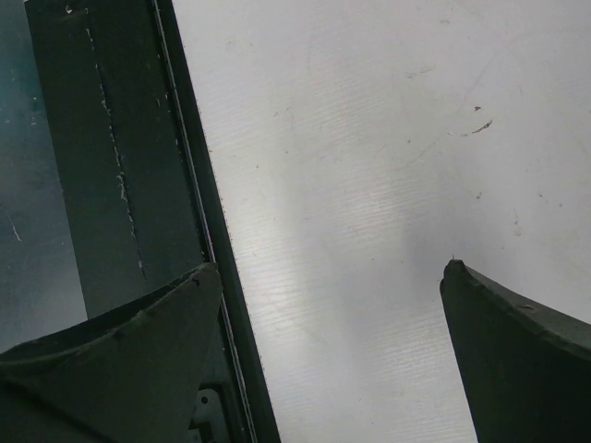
Prompt: Compare the depth of the point at x=50, y=18 and the point at x=476, y=180; which is closer to the camera?
Response: The point at x=476, y=180

Prompt: State how much farther from the camera the point at x=379, y=78 is than the point at x=190, y=294.
Response: Around 21.2 centimetres

Prompt: Does the point at x=387, y=212 sit beyond the 20 centimetres mark from the camera? Answer yes or no.
Response: Yes

Prompt: is the point at x=283, y=86 closer than 50 centimetres to the camera
Answer yes or no.
Response: Yes

Prompt: What's the range from the camera to the point at x=399, y=153?
Response: Around 32.6 centimetres

